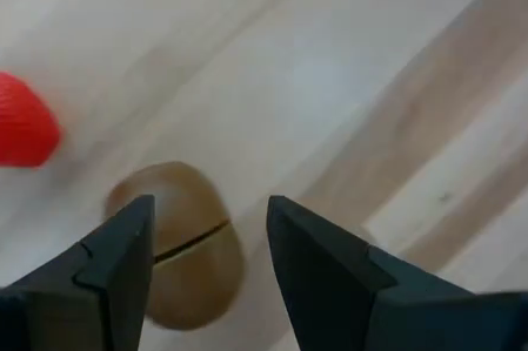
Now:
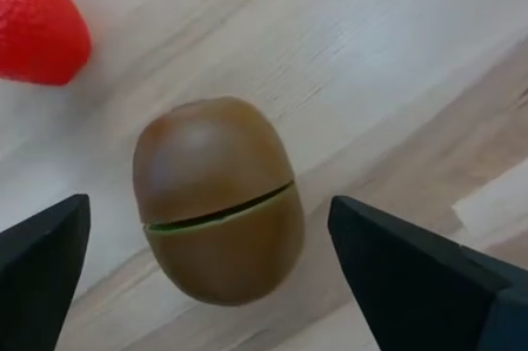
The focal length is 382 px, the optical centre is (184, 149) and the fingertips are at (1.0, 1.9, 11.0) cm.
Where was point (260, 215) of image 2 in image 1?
[203, 249]
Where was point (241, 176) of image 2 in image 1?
[188, 219]
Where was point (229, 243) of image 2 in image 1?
[184, 275]
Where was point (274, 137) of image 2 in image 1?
[211, 188]
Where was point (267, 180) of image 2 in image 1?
[207, 221]
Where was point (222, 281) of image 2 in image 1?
[184, 306]
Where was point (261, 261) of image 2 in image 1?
[210, 287]
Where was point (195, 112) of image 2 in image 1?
[149, 175]
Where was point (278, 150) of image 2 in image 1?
[214, 198]
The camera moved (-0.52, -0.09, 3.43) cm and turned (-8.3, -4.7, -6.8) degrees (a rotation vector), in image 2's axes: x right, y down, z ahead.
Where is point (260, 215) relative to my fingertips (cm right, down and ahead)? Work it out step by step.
Same point in image 1: (203, 249)
Lens distortion: small
Corrected for the turn = (203, 249) rotated by (8.3, 4.7, 6.8) degrees = (225, 196)
Parallax in x = 225 − 260 = -35 px
Pixels from centre = 225 − 184 = 41 px
Depth = (focal length × move right − pixels from centre × move ahead) ÷ parallax = (382 × (-0.52) − 41 × 3.43) ÷ (-35) = (-198.64 − 140.63) ÷ (-35) = -339.27 ÷ (-35) = 9.7 cm
Right of the camera = (x − centre x) × depth ÷ focal length = (260 − 184) × 9.7 ÷ 382 = 1.9 cm
Down from the camera = (y − centre y) × depth ÷ focal length = (215 − 149) × 9.7 ÷ 382 = 1.7 cm
From the fingertips = (right, down, depth) − fingertips = (1.9, 1.7, 9.7) − (1.0, 1.9, 11.0) = (0.9, -0.2, -1.3) cm
Between the fingers? yes
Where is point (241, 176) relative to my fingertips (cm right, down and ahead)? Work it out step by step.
Same point in image 1: (188, 219)
Lens distortion: small
Corrected for the turn = (188, 219) rotated by (8.3, 4.7, 6.8) degrees = (214, 165)
Parallax in x = 214 − 241 = -27 px
Pixels from centre = 214 − 184 = 30 px
Depth = (focal length × move right − pixels from centre × move ahead) ÷ parallax = (382 × (-0.52) − 30 × 3.43) ÷ (-27) = (-198.64 − 102.9) ÷ (-27) = -301.54 ÷ (-27) = 11.2 cm
Right of the camera = (x − centre x) × depth ÷ focal length = (241 − 184) × 11.2 ÷ 382 = 1.7 cm
Down from the camera = (y − centre y) × depth ÷ focal length = (176 − 149) × 11.2 ÷ 382 = 0.8 cm
From the fingertips = (right, down, depth) − fingertips = (1.7, 0.8, 11.2) − (1.0, 1.9, 11.0) = (0.7, -1.1, 0.2) cm
Between the fingers? maybe
